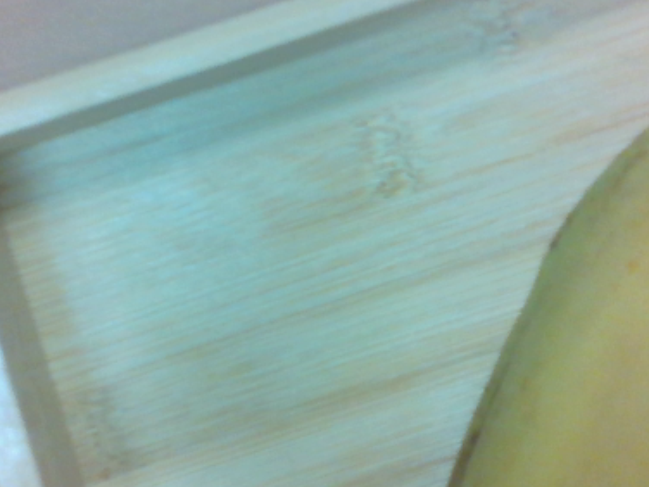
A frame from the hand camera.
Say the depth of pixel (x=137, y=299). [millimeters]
216 millimeters.

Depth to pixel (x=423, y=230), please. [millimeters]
221 millimeters.

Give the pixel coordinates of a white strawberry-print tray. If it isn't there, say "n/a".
n/a

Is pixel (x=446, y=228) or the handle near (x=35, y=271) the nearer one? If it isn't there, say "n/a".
n/a

